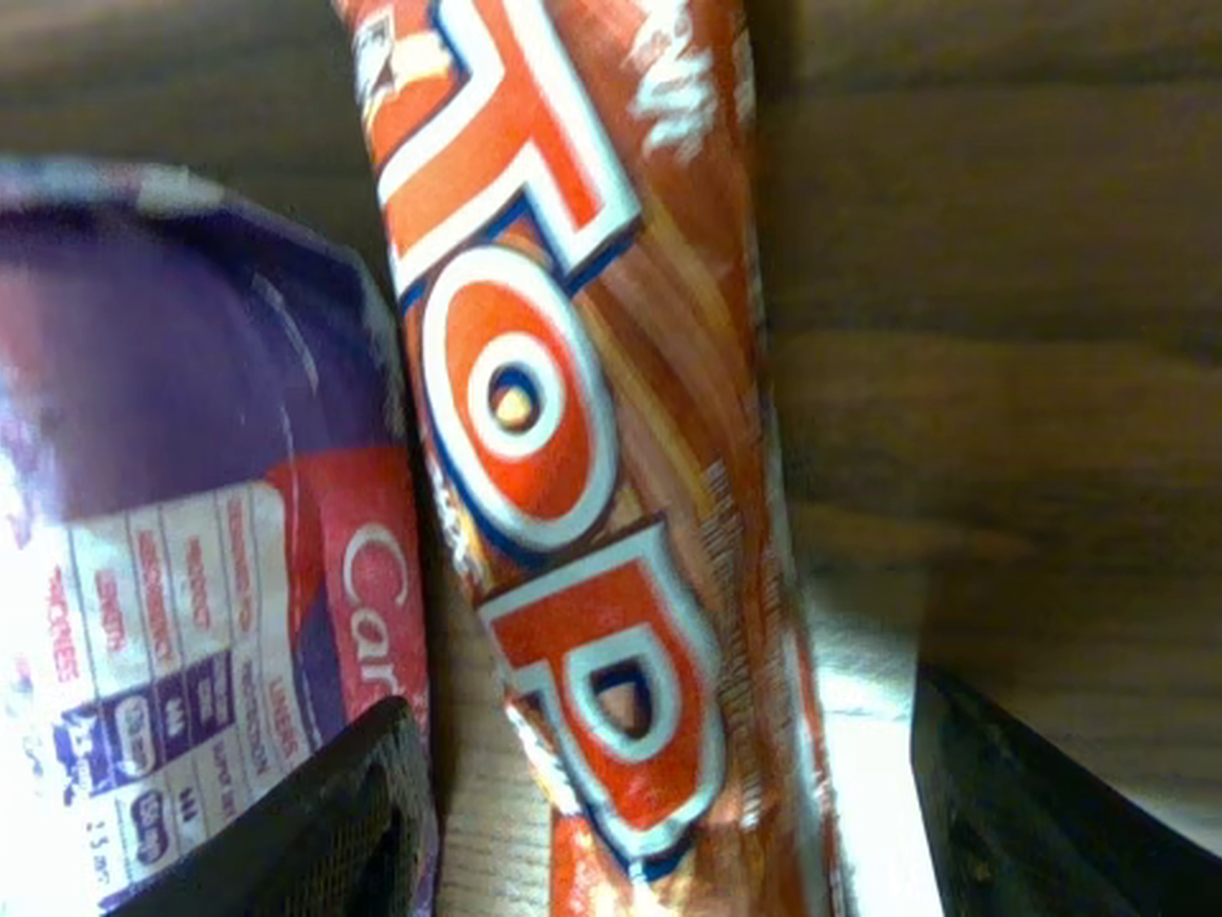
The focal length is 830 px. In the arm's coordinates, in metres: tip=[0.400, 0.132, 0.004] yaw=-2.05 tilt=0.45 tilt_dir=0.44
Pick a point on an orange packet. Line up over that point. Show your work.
Orange packet: at (558, 113)
Spot straight below the gripper: (642, 758)
Error right in the picture ≈ -0.006 m
Error up in the picture ≈ 0.069 m
Picture right, in the arm's axes = (cos(yaw), sin(yaw)) = (cos(-2.05), sin(-2.05)) = (-0.461, -0.887)
Picture up, in the arm's axes = (-sin(yaw), cos(yaw)) = (0.887, -0.461)
Move = error right × picture right + error up × picture up = -0.006 × (-0.461, -0.887) + 0.069 × (0.887, -0.461) = (0.064, -0.026) m
Goal = tip + move = (0.400, 0.132) + (0.064, -0.026) = (0.464, 0.106) m
Distance to move = √(0.064² + (-0.026)²) = 0.069 m
Already lined up (within 0.02 m)? 0.069 ≥ 0.02, so no
